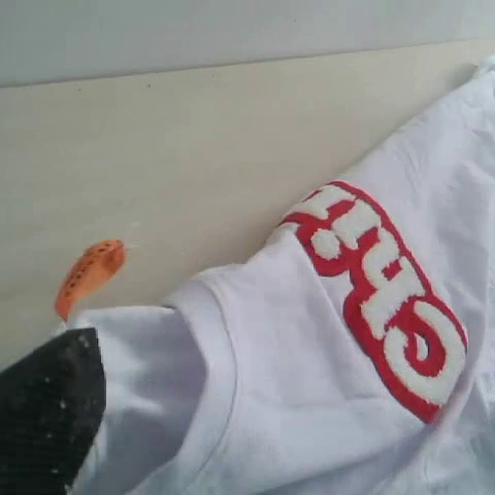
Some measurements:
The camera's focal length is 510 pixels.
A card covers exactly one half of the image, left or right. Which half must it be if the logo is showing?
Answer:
left
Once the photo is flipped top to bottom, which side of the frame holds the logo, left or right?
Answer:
right
